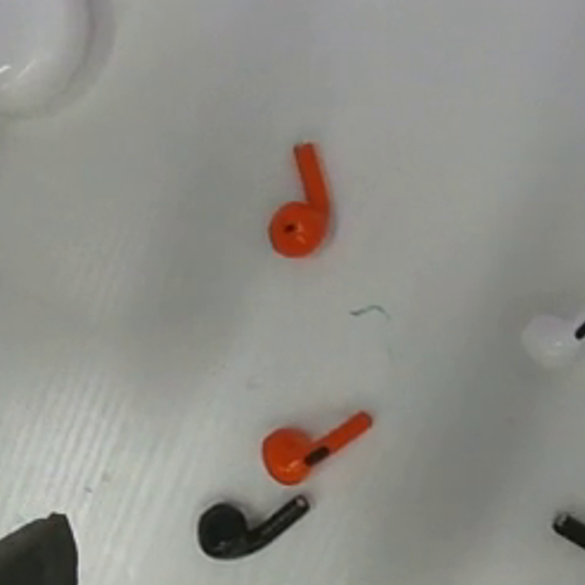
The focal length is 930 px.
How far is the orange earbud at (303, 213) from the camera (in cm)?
26.6
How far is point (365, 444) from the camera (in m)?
0.268
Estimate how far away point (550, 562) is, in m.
0.267
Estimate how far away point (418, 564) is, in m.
0.269
